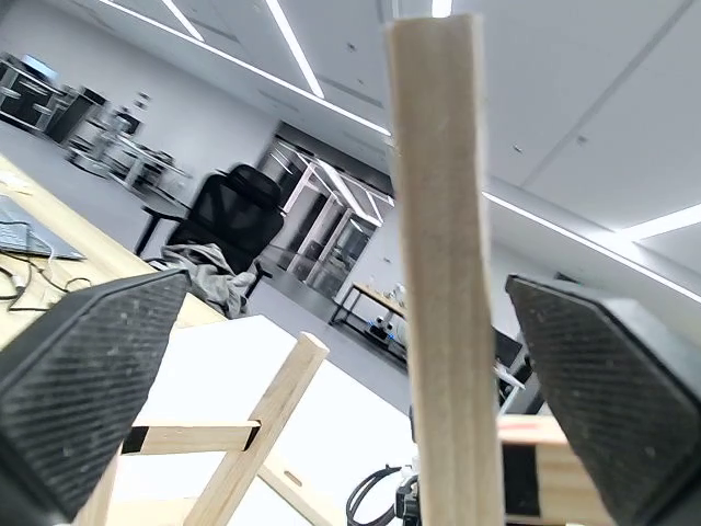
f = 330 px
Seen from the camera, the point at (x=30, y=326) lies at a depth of five centimetres.
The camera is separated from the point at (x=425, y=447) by nine centimetres.
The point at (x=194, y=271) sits one hundred sixty-seven centimetres from the camera.
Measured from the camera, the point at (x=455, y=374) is eight centimetres away.
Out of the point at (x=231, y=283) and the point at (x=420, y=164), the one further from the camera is the point at (x=231, y=283).
